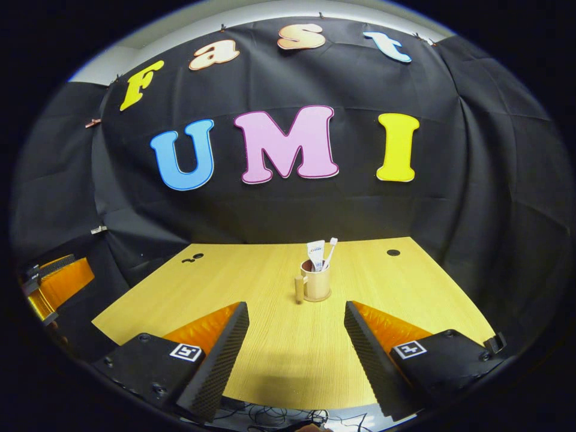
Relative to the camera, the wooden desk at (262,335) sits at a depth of 36.5 cm.
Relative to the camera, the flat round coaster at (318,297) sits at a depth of 48.2 cm.
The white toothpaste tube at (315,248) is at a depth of 50.1 cm.
